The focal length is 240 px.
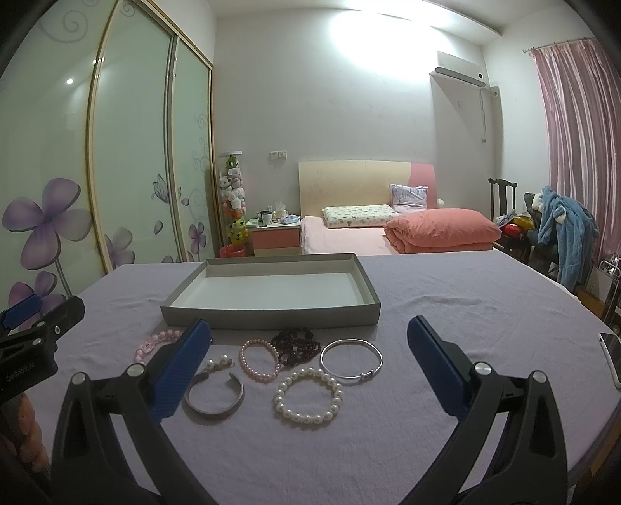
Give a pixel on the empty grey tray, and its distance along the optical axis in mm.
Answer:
(272, 315), 300 mm

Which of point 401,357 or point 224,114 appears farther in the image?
point 224,114

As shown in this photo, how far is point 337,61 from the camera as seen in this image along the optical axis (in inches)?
74.08

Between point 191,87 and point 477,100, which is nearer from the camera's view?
point 191,87

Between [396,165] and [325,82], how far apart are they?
1.131m

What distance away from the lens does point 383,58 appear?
6.100 ft

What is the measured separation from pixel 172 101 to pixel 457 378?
1910 millimetres

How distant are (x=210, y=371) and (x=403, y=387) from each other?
8.39 inches

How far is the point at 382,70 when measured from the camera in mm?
1912

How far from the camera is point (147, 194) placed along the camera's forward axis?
45.88 inches

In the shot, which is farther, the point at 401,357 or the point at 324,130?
the point at 324,130

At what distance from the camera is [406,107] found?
2.054 metres

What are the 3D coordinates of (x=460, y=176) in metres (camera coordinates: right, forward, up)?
(1.769, 2.288, 0.904)

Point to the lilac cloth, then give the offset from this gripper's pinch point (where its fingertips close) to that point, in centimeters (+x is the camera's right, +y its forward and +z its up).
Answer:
(446,295), offset (23.9, 23.5, -3.8)

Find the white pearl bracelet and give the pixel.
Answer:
(309, 396)

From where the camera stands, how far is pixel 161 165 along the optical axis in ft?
4.259

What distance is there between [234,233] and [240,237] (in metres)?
0.068

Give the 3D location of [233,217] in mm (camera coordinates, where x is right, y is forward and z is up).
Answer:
(-742, 2220, 345)

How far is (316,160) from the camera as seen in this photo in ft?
7.315

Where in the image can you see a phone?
[611,357]

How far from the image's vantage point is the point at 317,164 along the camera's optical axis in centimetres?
219.4
